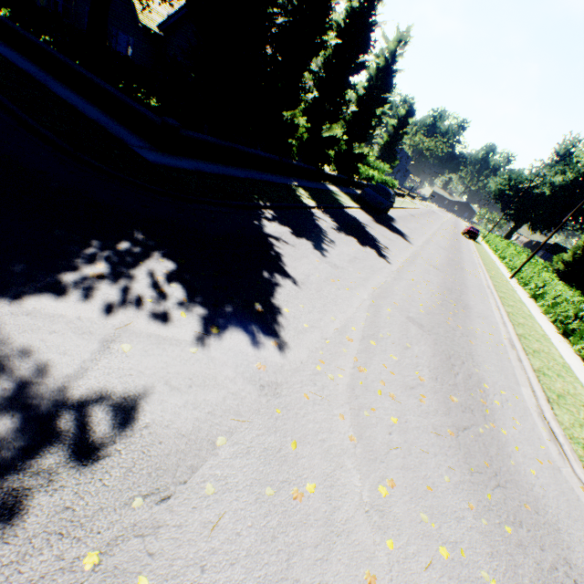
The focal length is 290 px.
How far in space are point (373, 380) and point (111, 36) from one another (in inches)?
1152

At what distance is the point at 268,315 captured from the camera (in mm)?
4684

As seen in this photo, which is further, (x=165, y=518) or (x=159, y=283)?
(x=159, y=283)

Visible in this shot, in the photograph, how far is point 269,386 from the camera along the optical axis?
351cm

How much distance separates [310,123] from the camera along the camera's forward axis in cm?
1755

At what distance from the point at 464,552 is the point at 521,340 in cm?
925

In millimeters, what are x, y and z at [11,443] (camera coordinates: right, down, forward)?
(-1976, 1064, 2057)

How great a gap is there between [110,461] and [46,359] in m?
1.13

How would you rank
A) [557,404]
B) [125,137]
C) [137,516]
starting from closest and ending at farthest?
[137,516] < [557,404] < [125,137]

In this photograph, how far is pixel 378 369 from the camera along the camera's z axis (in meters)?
4.82

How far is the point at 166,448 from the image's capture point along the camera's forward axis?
2469mm

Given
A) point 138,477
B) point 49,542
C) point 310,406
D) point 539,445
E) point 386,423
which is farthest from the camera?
point 539,445

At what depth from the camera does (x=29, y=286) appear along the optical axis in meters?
3.14

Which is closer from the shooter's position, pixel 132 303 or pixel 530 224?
pixel 132 303

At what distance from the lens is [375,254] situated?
11.0 m

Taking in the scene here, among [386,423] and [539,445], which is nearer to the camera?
[386,423]

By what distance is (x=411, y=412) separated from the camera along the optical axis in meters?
4.29

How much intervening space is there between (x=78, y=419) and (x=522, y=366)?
10.1m

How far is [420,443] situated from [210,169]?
978 centimetres

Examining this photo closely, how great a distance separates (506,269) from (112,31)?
3741cm

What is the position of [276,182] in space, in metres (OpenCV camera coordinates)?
(-0.67, -4.87, 13.05)

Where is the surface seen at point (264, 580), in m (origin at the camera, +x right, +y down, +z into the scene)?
(-0.20, 2.04, 2.06)

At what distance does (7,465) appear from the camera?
196 cm
